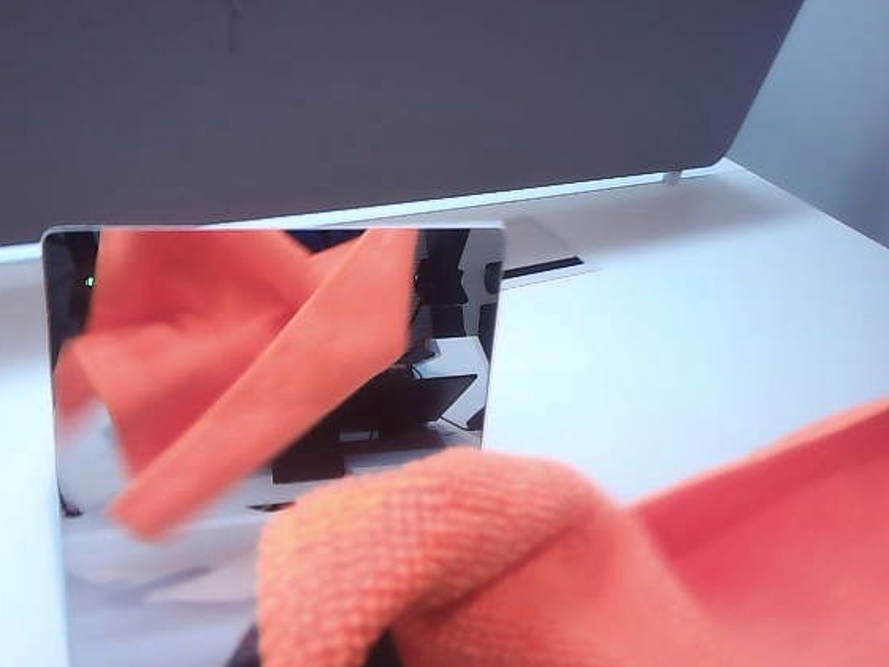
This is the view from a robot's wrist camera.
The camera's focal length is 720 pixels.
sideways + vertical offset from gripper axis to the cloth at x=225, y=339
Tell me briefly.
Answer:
It's 62mm to the left and 76mm down.
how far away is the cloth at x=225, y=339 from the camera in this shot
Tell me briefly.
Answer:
It's roughly 294mm from the lens.
